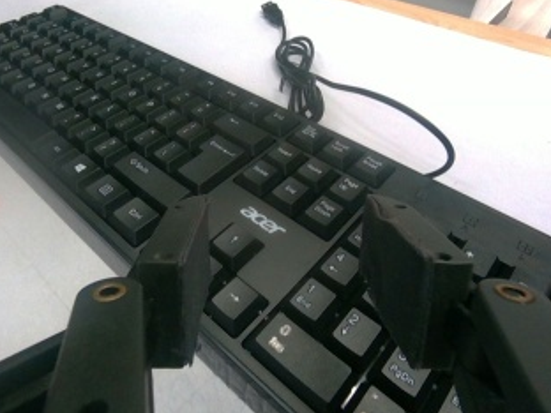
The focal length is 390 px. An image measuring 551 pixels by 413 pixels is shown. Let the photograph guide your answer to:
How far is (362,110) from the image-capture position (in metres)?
0.27

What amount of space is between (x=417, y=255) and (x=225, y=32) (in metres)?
0.33

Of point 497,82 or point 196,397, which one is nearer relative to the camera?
point 196,397

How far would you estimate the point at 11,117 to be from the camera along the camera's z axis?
22.1 centimetres

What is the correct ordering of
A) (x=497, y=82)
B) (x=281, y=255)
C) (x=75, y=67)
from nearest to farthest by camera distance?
(x=281, y=255)
(x=75, y=67)
(x=497, y=82)

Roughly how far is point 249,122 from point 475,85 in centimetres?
18.6

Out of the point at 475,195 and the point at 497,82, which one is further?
the point at 497,82

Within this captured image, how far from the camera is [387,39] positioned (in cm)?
34.8

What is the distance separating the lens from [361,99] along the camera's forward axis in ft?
0.90

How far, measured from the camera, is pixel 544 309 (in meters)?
0.07

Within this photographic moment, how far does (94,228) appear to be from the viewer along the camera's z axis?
0.556 ft

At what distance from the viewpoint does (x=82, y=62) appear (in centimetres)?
26.2

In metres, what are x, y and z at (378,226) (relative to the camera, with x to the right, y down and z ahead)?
(0.025, 0.005, 0.094)

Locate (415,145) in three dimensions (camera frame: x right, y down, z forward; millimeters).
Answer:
(86, -38, 241)

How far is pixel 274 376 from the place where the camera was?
0.421 ft

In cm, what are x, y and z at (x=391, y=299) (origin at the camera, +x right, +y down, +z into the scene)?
(2.6, 2.1, 8.9)

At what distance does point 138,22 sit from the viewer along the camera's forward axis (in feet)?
1.20

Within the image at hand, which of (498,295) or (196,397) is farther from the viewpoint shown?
(196,397)

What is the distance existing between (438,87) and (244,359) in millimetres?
252

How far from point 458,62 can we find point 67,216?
0.31 metres

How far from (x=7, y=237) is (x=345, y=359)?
167 millimetres

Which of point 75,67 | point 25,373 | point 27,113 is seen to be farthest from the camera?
point 75,67

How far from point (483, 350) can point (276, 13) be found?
36.6cm
